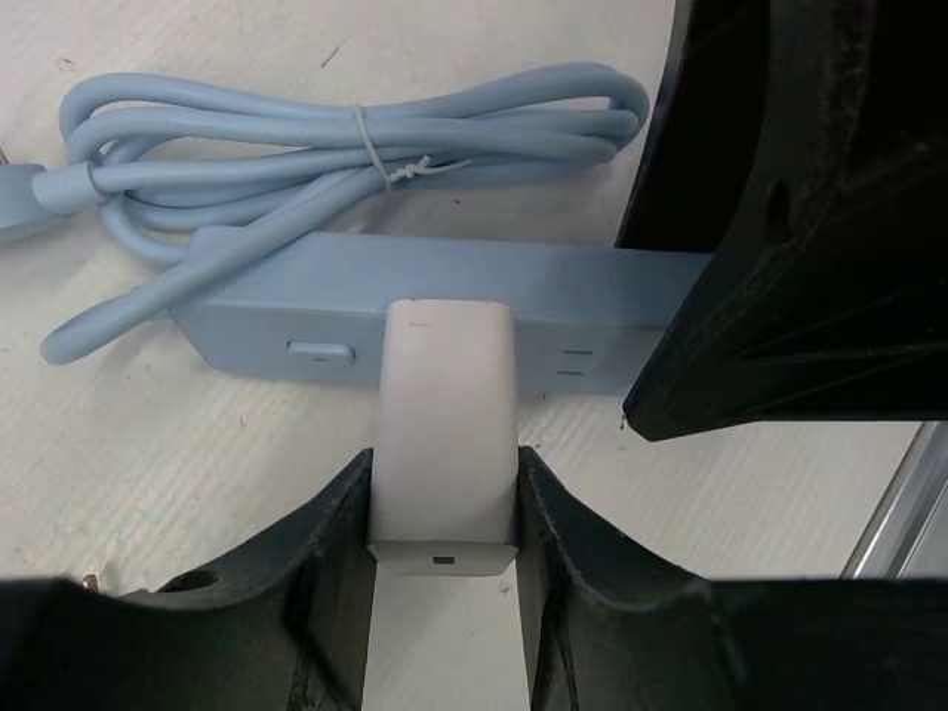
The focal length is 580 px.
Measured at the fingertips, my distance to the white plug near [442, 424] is 1.9 cm.
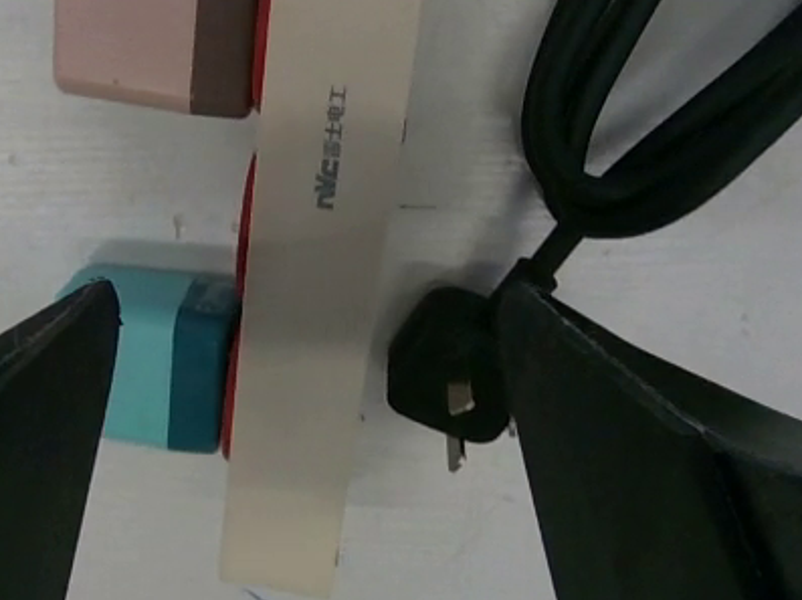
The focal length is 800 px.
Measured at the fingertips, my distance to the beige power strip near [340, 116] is 3.6 cm.
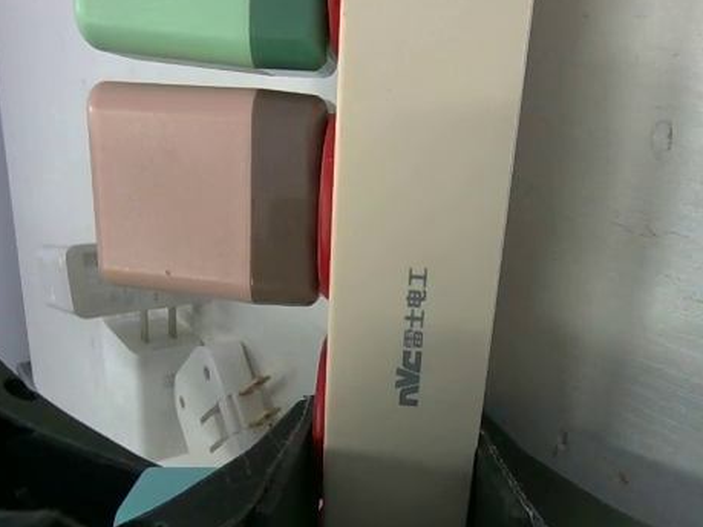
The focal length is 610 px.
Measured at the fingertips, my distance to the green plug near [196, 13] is 9.4 cm.
